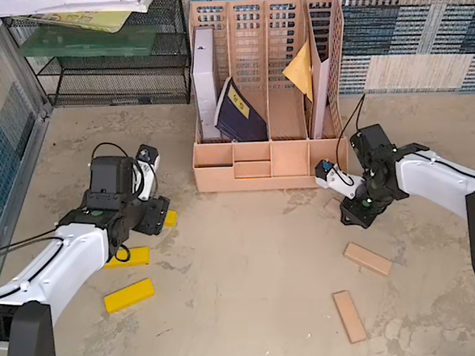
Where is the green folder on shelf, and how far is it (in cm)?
(136, 40), 106.0 cm
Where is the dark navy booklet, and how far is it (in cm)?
(233, 107), 105.3 cm
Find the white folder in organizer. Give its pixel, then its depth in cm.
(204, 64), 100.2 cm
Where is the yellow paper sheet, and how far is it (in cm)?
(300, 69), 92.3 cm
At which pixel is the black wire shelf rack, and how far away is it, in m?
(144, 55), 0.959 m
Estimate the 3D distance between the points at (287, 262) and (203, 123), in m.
0.36
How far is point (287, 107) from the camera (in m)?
1.24
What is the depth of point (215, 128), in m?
0.98
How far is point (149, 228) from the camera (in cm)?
83.3
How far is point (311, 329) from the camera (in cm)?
86.0
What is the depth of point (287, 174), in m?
1.04
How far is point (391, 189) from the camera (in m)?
0.77
